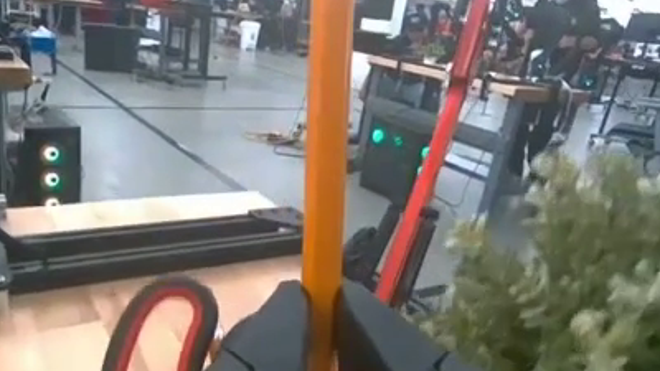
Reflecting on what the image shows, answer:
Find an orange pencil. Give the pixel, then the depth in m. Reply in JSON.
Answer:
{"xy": [325, 127], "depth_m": 0.102}

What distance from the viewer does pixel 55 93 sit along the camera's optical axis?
4.362 m

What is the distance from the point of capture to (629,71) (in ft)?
13.659

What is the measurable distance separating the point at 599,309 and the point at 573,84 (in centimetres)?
379.4

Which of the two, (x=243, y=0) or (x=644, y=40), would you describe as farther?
(x=243, y=0)

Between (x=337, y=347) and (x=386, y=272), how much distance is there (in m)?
0.232

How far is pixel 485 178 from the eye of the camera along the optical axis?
342.4 centimetres

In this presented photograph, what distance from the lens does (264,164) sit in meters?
3.593

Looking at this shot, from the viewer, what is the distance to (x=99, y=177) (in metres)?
2.846

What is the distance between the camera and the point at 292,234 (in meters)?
0.576

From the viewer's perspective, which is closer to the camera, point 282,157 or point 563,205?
point 563,205

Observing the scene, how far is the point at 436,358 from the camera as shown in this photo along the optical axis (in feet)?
0.241

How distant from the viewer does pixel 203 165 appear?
11.011 feet

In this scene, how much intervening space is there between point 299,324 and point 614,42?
4.500 meters

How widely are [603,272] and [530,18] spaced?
3696 millimetres

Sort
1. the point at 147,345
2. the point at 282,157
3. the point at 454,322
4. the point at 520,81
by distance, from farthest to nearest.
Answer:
the point at 282,157
the point at 520,81
the point at 147,345
the point at 454,322

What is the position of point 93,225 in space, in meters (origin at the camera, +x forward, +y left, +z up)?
(0.532, 0.246, -0.041)

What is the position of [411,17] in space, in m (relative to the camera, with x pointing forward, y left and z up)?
(3.844, -0.542, 1.145)
